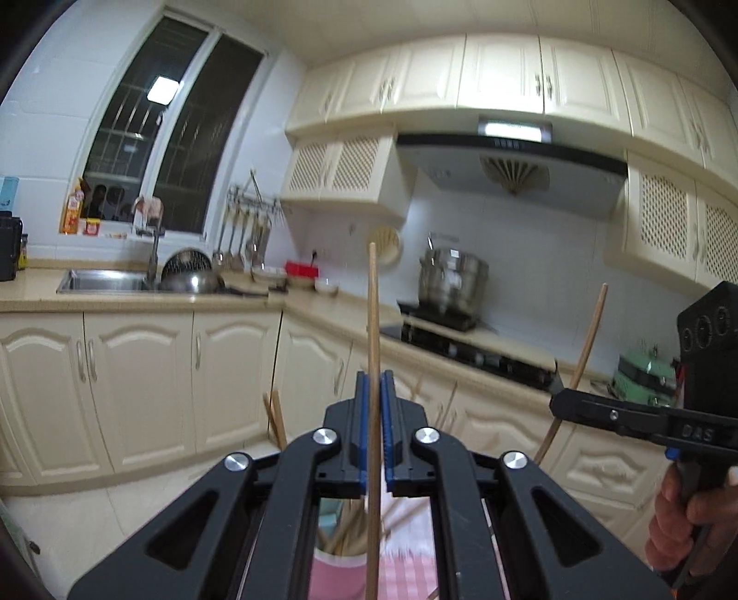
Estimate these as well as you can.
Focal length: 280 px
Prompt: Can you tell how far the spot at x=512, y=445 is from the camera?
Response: 2.3 ft

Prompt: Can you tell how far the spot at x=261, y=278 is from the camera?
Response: 5.2 ft

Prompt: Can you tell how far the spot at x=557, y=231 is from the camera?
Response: 3.7 ft

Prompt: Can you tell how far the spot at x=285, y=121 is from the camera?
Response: 4.9 ft

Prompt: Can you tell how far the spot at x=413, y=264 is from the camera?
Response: 5.0 ft

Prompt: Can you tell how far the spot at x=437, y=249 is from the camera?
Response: 3.5 ft

